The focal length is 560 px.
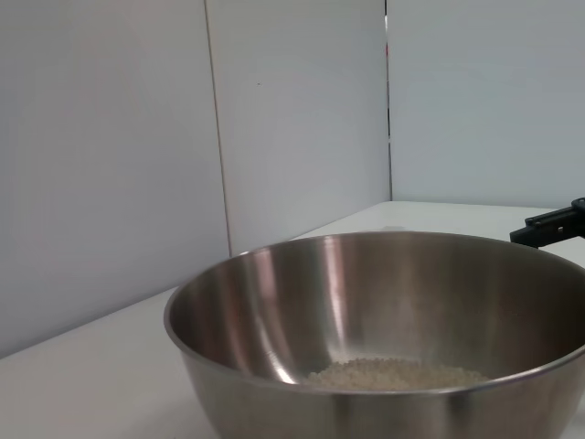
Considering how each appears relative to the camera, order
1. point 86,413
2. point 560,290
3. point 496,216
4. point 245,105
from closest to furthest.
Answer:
point 560,290, point 86,413, point 245,105, point 496,216

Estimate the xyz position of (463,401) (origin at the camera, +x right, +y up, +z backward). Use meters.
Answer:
(0.060, -0.061, -0.191)

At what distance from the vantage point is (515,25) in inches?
30.62

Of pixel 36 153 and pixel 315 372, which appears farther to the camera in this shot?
pixel 36 153

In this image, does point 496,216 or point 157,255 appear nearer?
point 157,255

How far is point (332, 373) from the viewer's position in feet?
1.220

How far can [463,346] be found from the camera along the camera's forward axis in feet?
1.160

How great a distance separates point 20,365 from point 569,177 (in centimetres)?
70.9

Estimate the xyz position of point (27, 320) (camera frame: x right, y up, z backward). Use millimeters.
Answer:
(-217, -83, -472)

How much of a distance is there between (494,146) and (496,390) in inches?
27.66

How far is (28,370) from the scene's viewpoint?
1.390 feet

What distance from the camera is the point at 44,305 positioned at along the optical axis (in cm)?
48.2

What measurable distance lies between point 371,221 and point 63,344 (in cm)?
48.1

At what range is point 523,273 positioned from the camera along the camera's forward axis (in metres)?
0.327

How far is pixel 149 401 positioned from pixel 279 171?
40.3cm

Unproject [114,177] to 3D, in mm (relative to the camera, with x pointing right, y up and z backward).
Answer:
(-161, 41, -524)

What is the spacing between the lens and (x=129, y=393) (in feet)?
1.242

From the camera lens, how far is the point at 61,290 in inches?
19.41

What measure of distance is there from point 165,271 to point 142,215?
0.220 feet

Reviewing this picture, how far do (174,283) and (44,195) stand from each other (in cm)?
17.1

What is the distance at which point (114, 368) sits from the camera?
419 millimetres

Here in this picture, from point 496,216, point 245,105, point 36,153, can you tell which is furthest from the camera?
point 496,216
